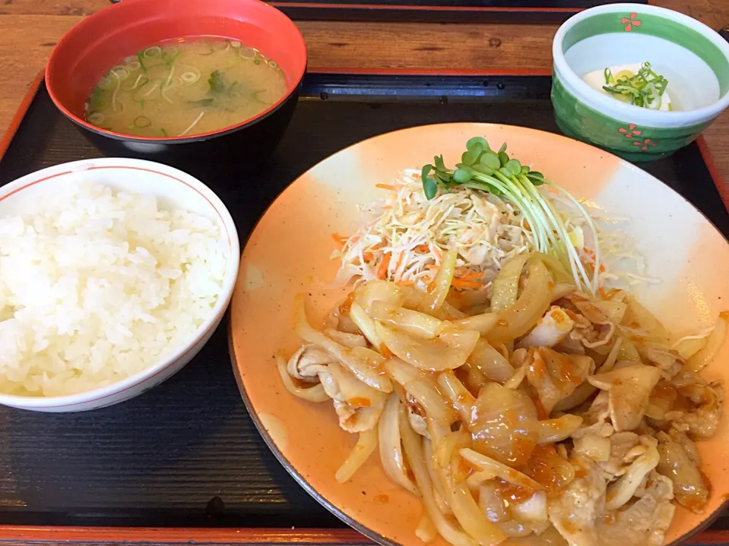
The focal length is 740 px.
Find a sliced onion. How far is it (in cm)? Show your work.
Pixel: (393, 444)
Endpoints: (389, 396), (401, 487)
Size in the image = sqrt((401 - 389)^2 + (487 - 396)^2) = 92 px
Real size: about 4.3 cm
Depth = focal length * real size / size in the image = 740 * 4.3 / 92 = 34.6 cm
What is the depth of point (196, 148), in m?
0.405
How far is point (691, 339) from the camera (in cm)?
38.5
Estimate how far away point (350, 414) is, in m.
0.350
